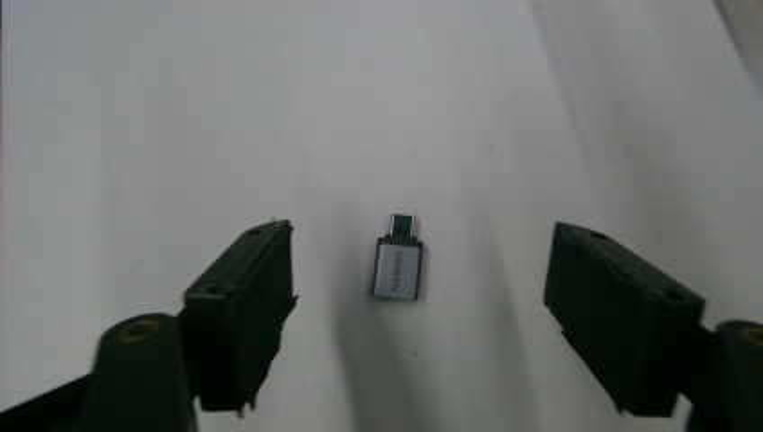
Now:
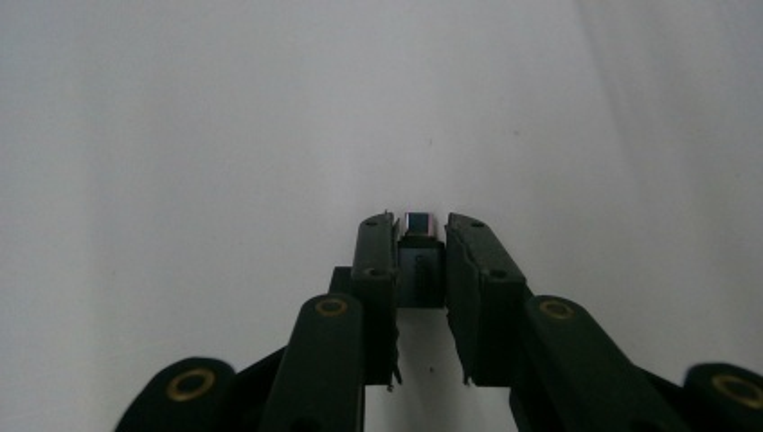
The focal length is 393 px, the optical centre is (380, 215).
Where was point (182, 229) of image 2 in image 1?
[195, 229]
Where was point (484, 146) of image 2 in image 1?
[462, 158]
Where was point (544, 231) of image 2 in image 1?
[514, 232]
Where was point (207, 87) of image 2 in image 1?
[220, 105]
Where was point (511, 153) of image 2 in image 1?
[486, 164]
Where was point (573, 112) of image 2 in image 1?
[539, 129]
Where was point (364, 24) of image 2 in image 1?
[358, 52]
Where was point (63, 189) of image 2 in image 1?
[90, 194]
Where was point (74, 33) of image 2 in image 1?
[105, 58]
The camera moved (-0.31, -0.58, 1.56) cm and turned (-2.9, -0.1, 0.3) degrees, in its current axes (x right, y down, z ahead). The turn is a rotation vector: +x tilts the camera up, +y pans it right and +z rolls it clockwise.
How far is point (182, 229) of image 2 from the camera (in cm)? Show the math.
In image 1: (195, 229)
Lens distortion: small
Corrected for the turn = (195, 229) rotated by (2.9, 0.1, -0.3) degrees = (196, 210)
Disparity in y = 210 - 229 = -19 px
Pixels from centre = 210 - 215 = -5 px
Depth = (focal length * move down - pixels from centre * move ahead) / disparity = (393 * (-0.58) - (-5) * 1.56) / (-19) = (-227.94 - (-7.8)) / (-19) = -220.14 / (-19) = 11.6 cm
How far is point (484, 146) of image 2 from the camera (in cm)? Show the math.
In image 1: (462, 158)
Lens distortion: small
Corrected for the turn = (462, 158) rotated by (2.9, 0.1, -0.3) degrees = (463, 137)
Disparity in x = 463 - 484 = -21 px
Pixels from centre = 463 - 380 = 83 px
Depth = (focal length * move right - pixels from centre * move ahead) / disparity = (393 * (-0.31) - 83 * 1.56) / (-21) = (-121.83 - 129.48) / (-21) = -251.31 / (-21) = 12.0 cm
